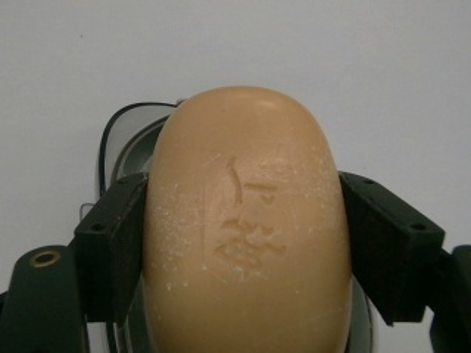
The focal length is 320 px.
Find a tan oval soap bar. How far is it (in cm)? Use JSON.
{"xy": [248, 258], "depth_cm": 7.1}
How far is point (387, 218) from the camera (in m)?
0.072
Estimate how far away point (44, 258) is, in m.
0.067
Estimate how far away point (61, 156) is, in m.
0.182
